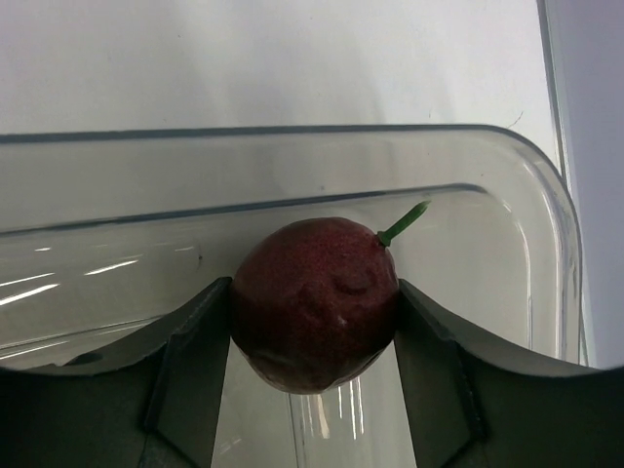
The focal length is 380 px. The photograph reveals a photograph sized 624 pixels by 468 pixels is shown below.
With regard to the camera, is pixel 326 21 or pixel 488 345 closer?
pixel 488 345

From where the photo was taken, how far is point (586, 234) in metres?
0.286

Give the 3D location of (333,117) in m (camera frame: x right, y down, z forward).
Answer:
(0.008, -0.054, 0.170)

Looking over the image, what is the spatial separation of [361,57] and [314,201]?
69 millimetres

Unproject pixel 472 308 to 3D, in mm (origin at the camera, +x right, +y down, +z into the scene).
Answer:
(91, 41, 221)

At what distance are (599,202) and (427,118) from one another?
0.182m

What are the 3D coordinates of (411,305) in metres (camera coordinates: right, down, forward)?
(0.029, 0.020, 0.116)

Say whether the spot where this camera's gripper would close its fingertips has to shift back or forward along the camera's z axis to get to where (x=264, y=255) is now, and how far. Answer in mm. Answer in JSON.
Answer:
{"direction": "back", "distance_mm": 22}

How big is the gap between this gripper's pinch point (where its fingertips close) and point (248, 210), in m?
0.042

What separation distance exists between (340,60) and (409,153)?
0.054 meters

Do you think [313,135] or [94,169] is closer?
[94,169]

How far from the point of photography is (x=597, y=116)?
0.859 ft

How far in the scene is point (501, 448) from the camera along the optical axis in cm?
6.5

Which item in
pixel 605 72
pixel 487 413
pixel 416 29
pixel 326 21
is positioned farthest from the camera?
pixel 605 72

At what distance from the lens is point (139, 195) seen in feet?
0.463

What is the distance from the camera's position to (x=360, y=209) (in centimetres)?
18.2

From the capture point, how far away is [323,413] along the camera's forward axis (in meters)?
0.187

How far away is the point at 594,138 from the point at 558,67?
0.193 feet

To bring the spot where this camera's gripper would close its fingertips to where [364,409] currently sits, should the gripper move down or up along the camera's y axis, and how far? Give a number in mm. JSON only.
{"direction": "down", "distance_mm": 70}

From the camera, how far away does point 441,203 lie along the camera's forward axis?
0.201m

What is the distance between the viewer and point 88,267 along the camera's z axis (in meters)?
0.137

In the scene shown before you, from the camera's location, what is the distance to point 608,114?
0.261m

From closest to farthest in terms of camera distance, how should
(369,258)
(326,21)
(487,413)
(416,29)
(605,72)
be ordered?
1. (487,413)
2. (369,258)
3. (326,21)
4. (416,29)
5. (605,72)

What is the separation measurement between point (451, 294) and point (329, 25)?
15.0 centimetres

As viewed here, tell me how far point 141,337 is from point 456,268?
171 millimetres

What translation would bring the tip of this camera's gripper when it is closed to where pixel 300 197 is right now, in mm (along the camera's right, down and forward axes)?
(-5, -37, 19)
